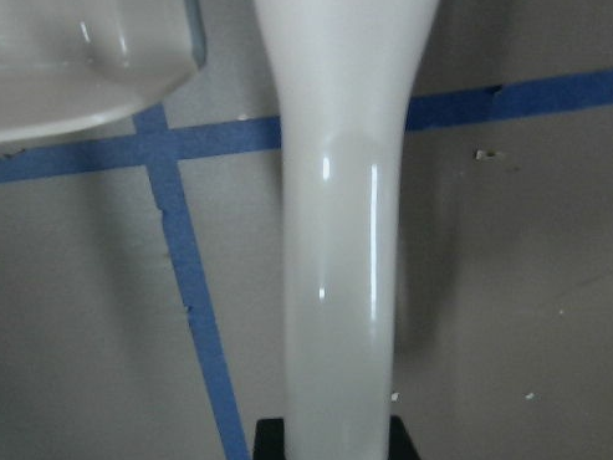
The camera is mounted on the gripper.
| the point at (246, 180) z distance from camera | 17.6 centimeters |
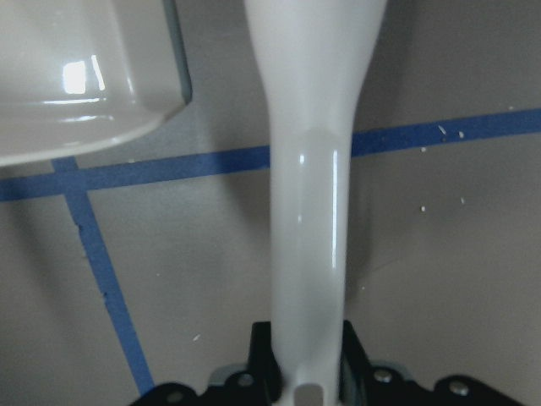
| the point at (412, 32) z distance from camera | 14.3 centimeters |
